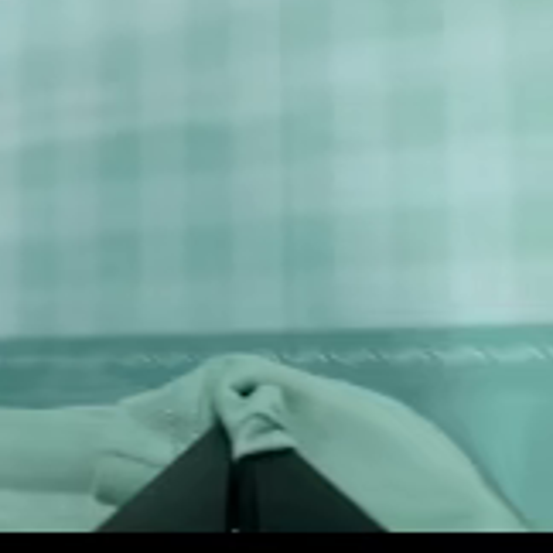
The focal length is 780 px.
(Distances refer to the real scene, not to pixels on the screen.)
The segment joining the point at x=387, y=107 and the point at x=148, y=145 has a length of 19 cm.
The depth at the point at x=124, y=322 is 59 cm.
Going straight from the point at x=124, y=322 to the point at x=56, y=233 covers 10 cm.
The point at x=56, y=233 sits 62 cm from the camera.
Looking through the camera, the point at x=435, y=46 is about 54 cm away.
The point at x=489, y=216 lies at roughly 51 cm from the camera.
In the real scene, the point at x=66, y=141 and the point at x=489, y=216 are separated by 34 cm, point to point.
